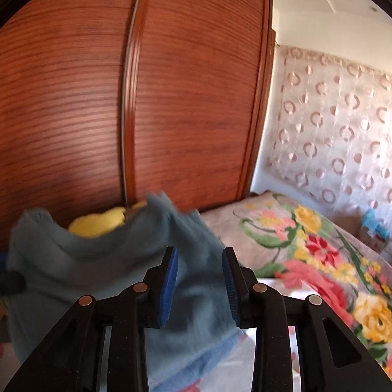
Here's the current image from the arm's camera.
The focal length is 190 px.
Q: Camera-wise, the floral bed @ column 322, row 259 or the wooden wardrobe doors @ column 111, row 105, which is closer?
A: The wooden wardrobe doors
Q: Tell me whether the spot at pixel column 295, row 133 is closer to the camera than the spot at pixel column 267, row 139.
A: Yes
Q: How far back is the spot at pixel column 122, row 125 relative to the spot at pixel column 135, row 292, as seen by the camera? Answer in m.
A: Approx. 0.59 m
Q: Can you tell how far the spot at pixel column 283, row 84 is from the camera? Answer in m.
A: Approx. 1.62 m
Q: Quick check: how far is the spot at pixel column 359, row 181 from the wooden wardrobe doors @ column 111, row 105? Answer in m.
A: Approx. 1.85 m
